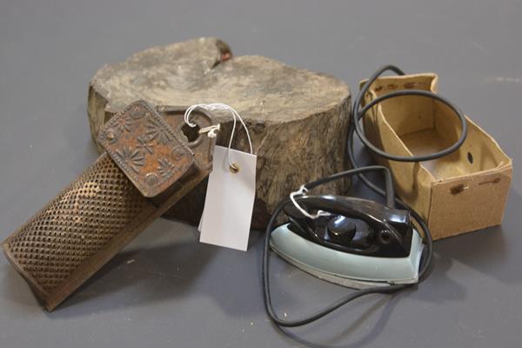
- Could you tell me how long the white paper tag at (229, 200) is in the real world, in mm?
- 111 mm
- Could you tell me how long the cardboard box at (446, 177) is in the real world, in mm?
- 221 mm
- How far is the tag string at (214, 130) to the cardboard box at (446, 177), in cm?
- 34.6 cm
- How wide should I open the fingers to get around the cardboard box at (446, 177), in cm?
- 12.5 cm
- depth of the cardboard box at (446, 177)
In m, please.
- 1.412 m
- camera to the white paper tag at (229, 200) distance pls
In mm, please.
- 1283 mm
